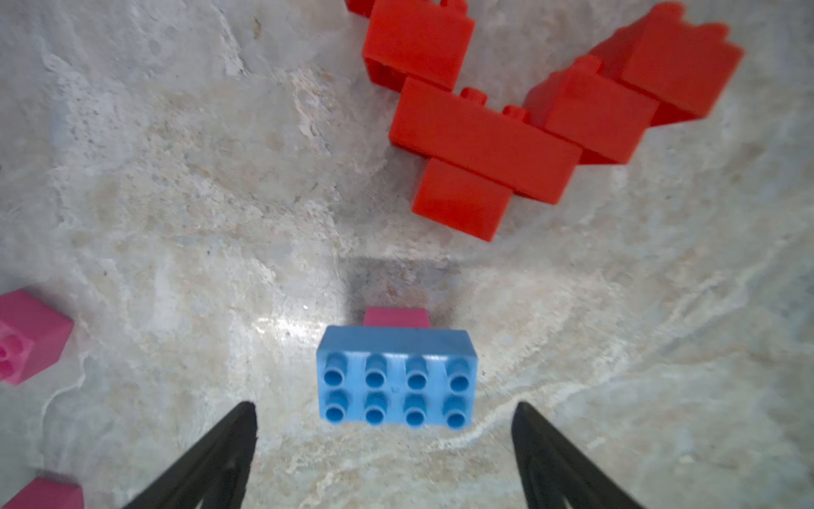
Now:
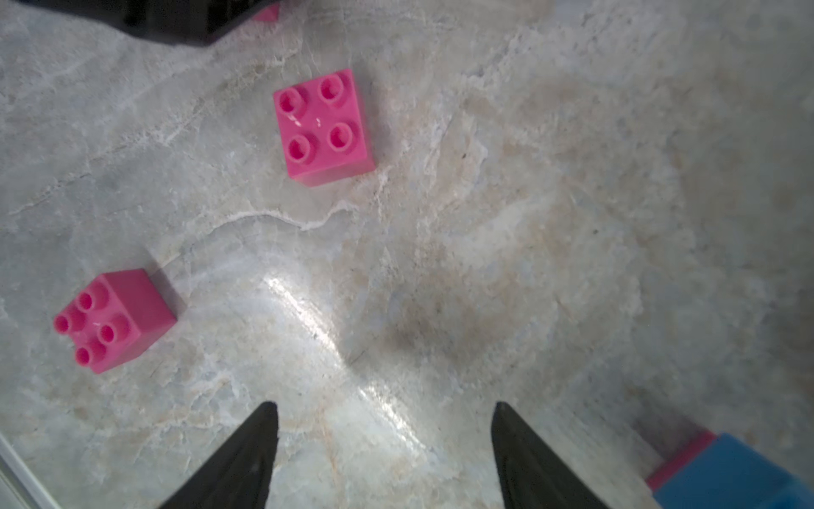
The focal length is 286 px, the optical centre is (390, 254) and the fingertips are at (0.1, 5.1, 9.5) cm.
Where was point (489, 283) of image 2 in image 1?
[191, 330]
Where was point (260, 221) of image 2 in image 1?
[56, 403]
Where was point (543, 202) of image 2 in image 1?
[168, 260]
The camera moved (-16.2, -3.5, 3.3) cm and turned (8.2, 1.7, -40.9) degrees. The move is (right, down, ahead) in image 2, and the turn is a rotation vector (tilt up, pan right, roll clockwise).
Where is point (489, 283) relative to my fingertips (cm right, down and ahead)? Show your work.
Match in image 1: (191, 330)
Lens distortion: small
Without the rotation = (191, 330) rotated by (-8.2, -1.7, 40.9) degrees = (161, 214)
Disparity in x = 161 − 489 = -328 px
Pixels from centre = 161 − 390 = -229 px
Depth = (focal length × move right − pixels from centre × move ahead) ÷ disparity = (286 × (-16.2) − (-229) × 3.3) ÷ (-328) = (-4633.2 − (-755.7)) ÷ (-328) = -3877.5 ÷ (-328) = 11.8 cm
Right of the camera = (x − centre x) × depth ÷ focal length = (489 − 390) × 11.8 ÷ 286 = 4.1 cm
Down from the camera = (y − centre y) × depth ÷ focal length = (283 − 254) × 11.8 ÷ 286 = 1.2 cm
From the fingertips = (right, down, depth) − fingertips = (4.1, 1.2, 11.8) − (0.1, 5.1, 9.5) = (4.0, -3.9, 2.3) cm
Would the fingertips close on that exact spot? no
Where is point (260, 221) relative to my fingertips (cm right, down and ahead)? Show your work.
Match in image 1: (56, 403)
Lens distortion: small
Without the rotation = (56, 403) rotated by (-8.2, -1.7, 40.9) degrees = (-4, 177)
Disparity in x = -4 − 260 = -264 px
Pixels from centre = -4 − 390 = -394 px
Depth = (focal length × move right − pixels from centre × move ahead) ÷ disparity = (286 × (-16.2) − (-394) × 3.3) ÷ (-264) = (-4633.2 − (-1300.2)) ÷ (-264) = -3333 ÷ (-264) = 12.6 cm
Right of the camera = (x − centre x) × depth ÷ focal length = (260 − 390) × 12.6 ÷ 286 = -5.7 cm
Down from the camera = (y − centre y) × depth ÷ focal length = (221 − 254) × 12.6 ÷ 286 = -1.5 cm
From the fingertips = (right, down, depth) − fingertips = (-5.7, -1.5, 12.6) − (0.1, 5.1, 9.5) = (-5.8, -6.6, 3.1) cm
Would the fingertips close on that exact spot? no
